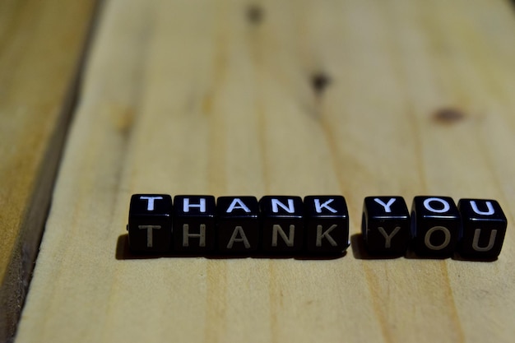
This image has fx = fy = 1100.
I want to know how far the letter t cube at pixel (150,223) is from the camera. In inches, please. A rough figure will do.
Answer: 6 in from the camera.
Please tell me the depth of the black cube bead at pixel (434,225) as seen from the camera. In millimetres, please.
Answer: I'd say 154 mm.
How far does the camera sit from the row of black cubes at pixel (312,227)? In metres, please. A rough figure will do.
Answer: About 0.15 m from the camera.
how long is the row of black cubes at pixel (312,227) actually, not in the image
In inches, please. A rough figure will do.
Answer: It's 2 in long.
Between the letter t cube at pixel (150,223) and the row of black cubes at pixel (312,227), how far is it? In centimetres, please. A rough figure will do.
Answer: That's roughly 2 cm.
